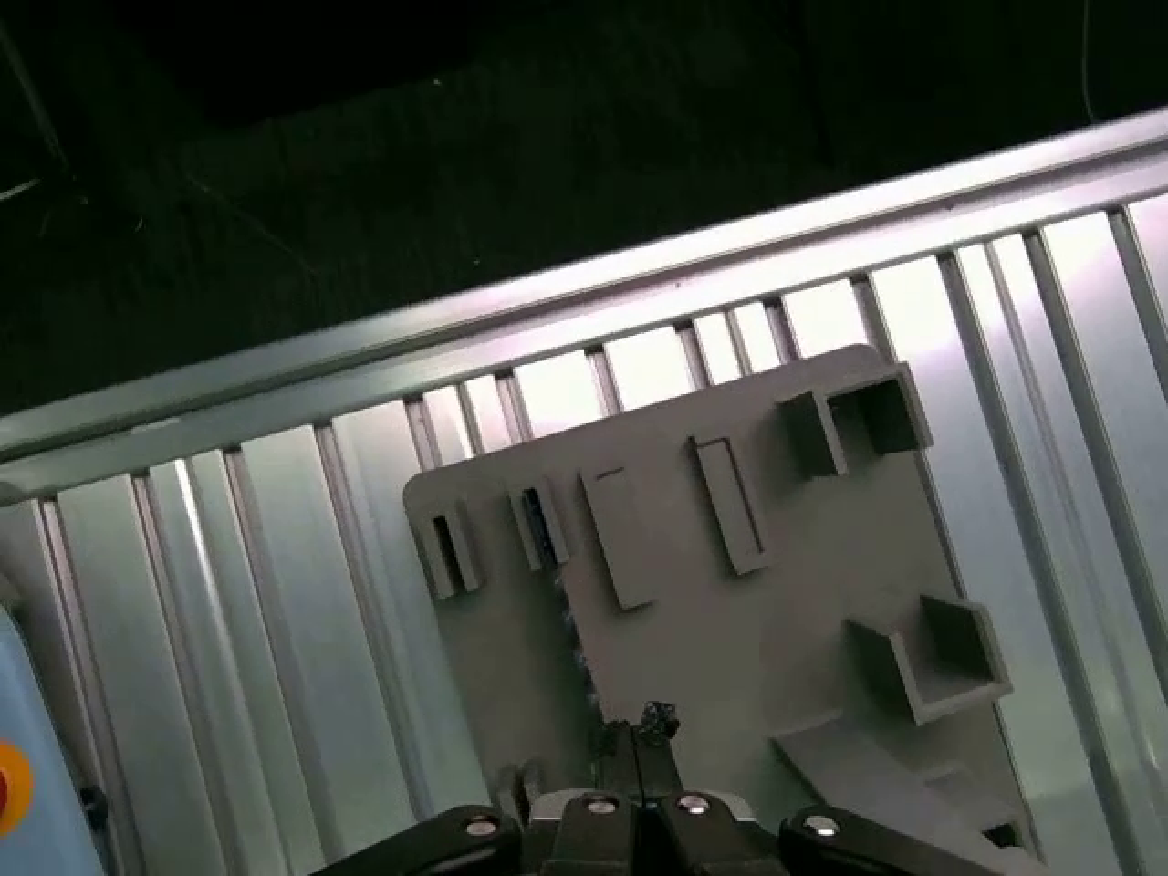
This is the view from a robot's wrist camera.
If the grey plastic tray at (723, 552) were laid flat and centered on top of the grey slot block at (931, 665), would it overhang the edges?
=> yes
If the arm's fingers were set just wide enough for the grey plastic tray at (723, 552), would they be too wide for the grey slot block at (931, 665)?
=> yes
